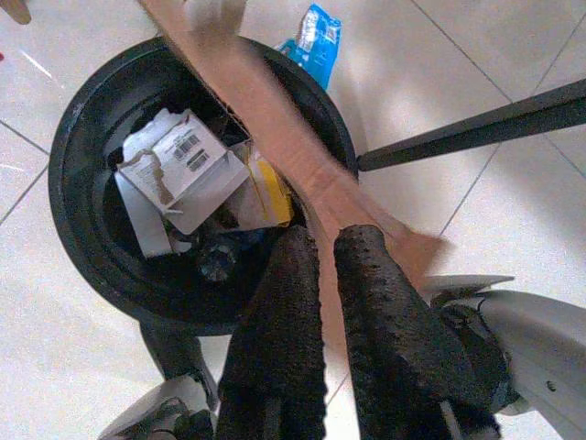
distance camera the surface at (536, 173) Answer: Around 70 cm
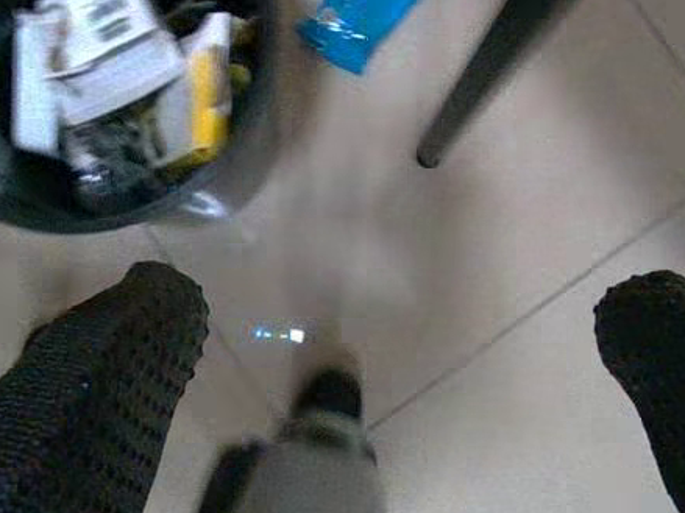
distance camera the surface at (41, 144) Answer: Around 50 cm
